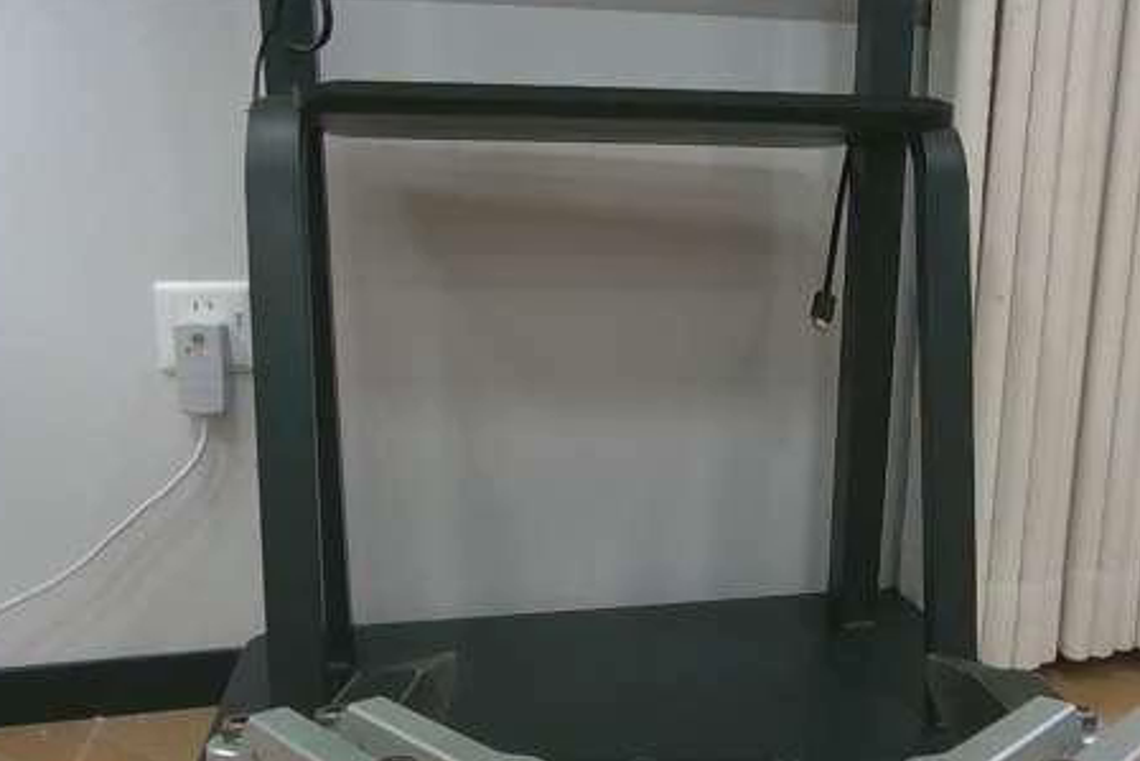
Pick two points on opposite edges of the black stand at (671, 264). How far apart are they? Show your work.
True size: about 54.9 cm
Opposite edges: (251, 282), (966, 253)
Size in pixels = sqrt((966 - 251)^2 + (282 - 253)^2) = 716 px
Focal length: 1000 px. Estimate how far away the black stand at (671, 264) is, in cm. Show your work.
Distance from the camera = focal length * true size / size in pixels = 1000 * 54.9 / 716 = 76.7 cm
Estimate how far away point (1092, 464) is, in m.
1.038
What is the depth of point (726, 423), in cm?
109.4
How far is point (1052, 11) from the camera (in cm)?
91.7
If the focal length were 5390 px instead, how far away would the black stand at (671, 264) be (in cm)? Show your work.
Distance from the camera = focal length * true size / size in pixels = 5390 * 54.9 / 716 = 413.3 cm
